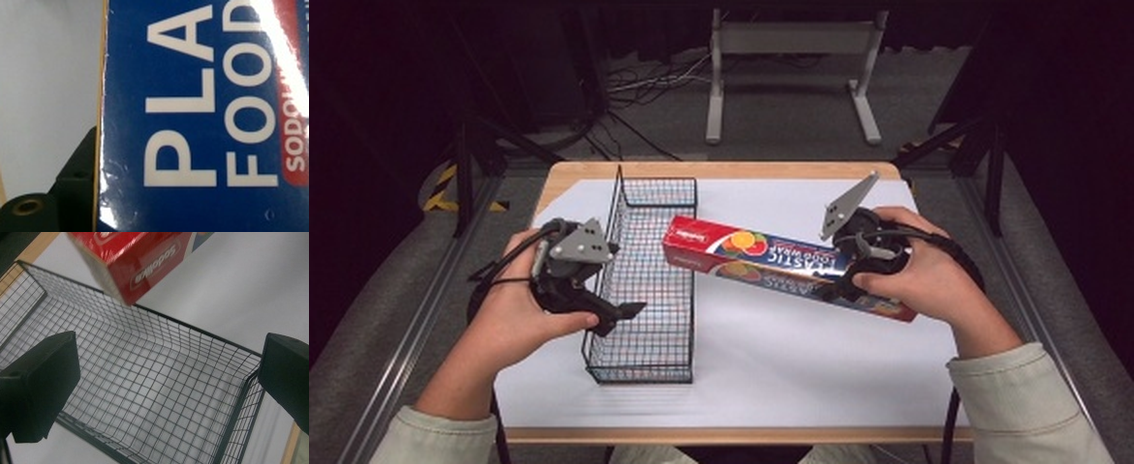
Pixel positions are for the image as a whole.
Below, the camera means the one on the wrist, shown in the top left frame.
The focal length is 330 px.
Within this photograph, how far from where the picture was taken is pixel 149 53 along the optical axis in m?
0.077

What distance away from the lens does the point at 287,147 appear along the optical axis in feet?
0.222

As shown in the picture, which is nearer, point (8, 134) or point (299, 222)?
point (299, 222)

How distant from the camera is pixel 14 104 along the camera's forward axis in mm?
279

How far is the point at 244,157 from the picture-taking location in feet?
0.225

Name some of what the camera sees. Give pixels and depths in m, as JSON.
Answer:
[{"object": "plastic wrap box", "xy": [224, 125], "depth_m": 0.071}]

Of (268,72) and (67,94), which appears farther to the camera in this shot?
(67,94)

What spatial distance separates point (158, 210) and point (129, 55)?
3.5 centimetres

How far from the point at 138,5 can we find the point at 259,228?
57mm

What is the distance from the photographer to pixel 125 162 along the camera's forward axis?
2.85 inches

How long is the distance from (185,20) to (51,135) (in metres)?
0.219

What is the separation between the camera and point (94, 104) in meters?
0.274

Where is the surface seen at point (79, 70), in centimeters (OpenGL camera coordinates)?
(-6.1, 3.8, -27.9)

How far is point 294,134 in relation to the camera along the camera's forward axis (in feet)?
0.223

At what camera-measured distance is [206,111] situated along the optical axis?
72 mm

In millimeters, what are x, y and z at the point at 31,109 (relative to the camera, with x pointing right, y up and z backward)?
(-100, 5, -277)

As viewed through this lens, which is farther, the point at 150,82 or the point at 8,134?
the point at 8,134

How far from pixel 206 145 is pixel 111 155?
2.1 centimetres
